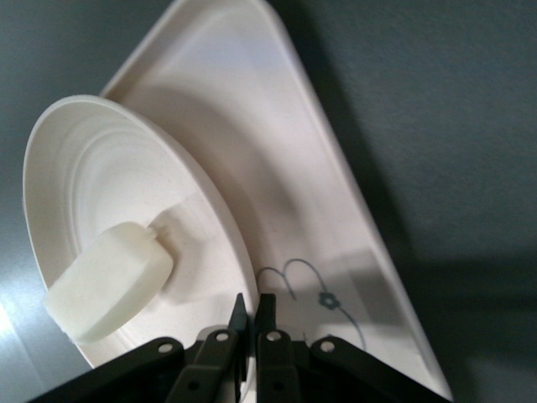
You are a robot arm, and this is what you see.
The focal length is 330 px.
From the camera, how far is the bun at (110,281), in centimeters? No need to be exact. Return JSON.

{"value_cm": 18}

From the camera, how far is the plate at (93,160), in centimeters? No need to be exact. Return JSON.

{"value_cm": 20}

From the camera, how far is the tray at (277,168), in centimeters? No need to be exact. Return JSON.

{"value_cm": 14}

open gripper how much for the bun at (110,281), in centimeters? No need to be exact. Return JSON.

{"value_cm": 5}

